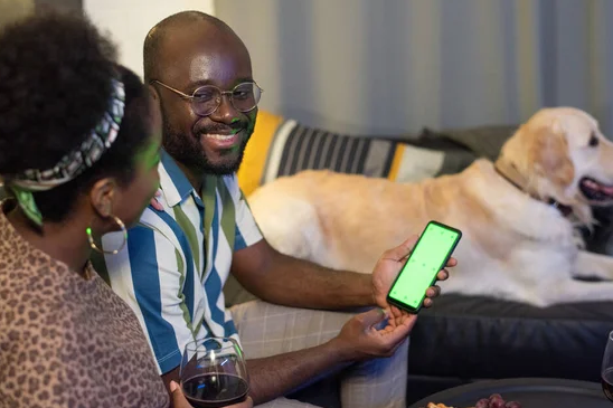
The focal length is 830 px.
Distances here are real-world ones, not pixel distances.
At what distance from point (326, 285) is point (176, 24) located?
2.20 ft

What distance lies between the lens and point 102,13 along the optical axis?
313 centimetres

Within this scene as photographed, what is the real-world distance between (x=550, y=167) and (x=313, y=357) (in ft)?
3.76

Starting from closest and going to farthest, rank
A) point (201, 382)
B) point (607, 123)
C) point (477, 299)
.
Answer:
point (201, 382), point (477, 299), point (607, 123)

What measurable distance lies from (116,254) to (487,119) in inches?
77.7

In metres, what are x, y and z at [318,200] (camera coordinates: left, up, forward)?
(-0.04, 0.01, 2.68)

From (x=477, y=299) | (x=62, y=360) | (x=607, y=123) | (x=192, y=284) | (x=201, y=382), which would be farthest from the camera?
(x=607, y=123)

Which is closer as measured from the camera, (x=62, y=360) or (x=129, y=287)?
(x=62, y=360)

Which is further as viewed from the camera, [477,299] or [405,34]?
[405,34]

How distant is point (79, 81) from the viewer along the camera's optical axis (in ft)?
3.30

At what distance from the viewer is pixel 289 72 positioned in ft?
10.2

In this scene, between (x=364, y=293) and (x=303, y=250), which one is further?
(x=303, y=250)

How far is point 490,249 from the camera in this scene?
101 inches

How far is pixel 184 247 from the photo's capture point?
1.51 metres

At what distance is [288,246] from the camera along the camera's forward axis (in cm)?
267

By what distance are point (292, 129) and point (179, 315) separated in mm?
1485

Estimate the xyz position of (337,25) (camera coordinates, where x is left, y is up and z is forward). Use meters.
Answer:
(-0.11, 0.66, 3.03)

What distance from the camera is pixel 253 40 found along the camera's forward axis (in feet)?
10.1

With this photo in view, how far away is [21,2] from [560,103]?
1904 millimetres

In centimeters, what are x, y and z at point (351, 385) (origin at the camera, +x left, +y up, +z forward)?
(-10, -40, 181)

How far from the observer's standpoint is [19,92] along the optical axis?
3.21ft

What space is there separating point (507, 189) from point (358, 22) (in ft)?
2.92

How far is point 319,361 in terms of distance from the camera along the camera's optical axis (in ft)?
5.37
